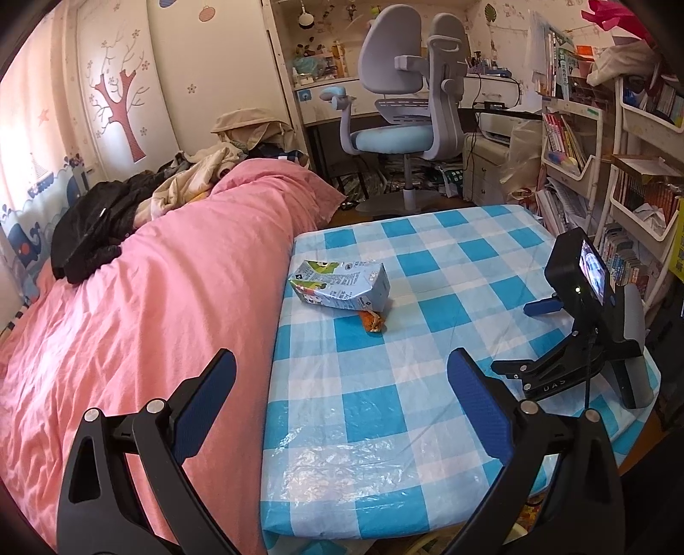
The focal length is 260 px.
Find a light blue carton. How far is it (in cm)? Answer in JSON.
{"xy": [342, 286], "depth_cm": 31.8}
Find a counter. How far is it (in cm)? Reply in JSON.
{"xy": [427, 431], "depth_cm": 20.2}
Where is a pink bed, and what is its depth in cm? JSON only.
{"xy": [149, 299], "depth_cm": 34.0}
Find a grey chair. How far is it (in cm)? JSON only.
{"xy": [406, 106], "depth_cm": 66.3}
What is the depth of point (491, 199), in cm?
111.3
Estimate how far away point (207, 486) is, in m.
0.150
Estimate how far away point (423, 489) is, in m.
0.158
